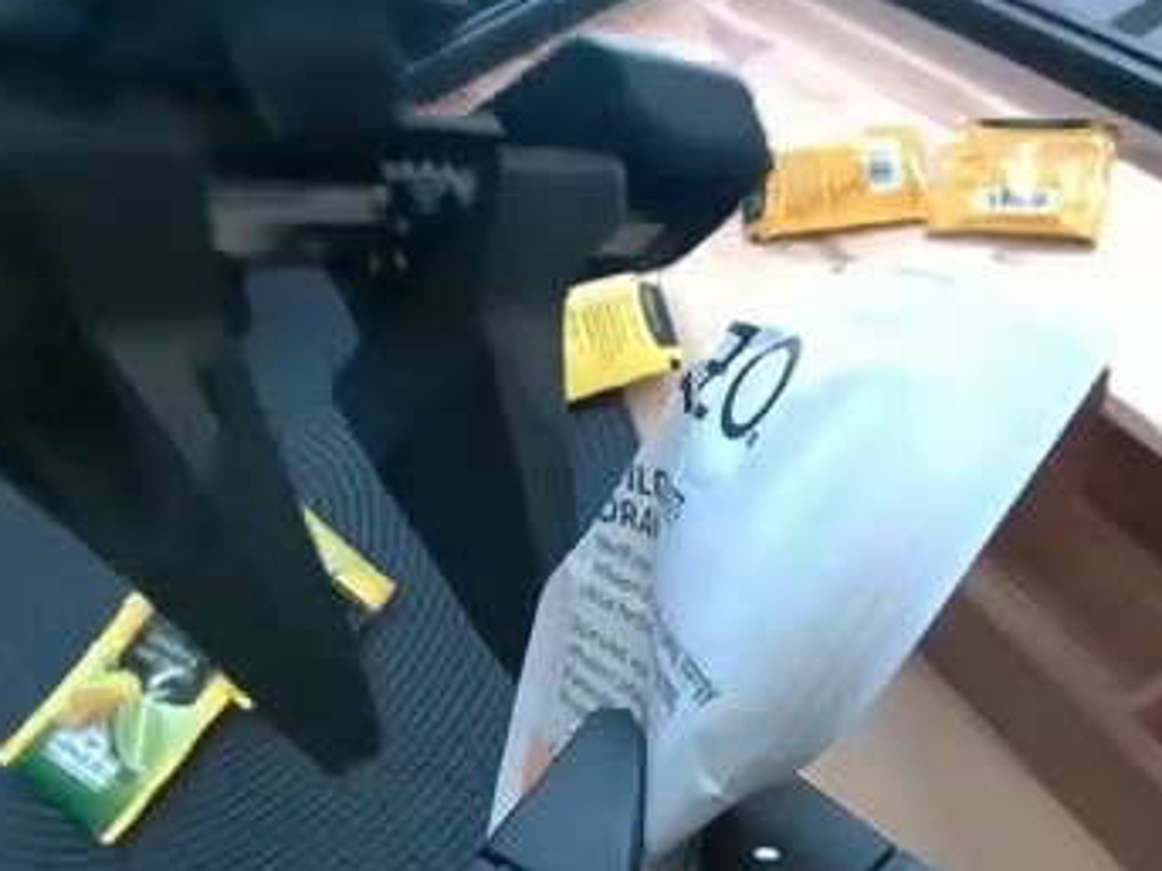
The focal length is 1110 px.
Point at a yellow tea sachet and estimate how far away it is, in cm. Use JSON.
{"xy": [1024, 171], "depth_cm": 44.2}
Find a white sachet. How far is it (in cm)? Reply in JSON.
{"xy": [760, 574], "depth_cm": 9.3}
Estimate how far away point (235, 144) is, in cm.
14.9
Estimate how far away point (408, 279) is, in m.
0.177
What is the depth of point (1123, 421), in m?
0.312
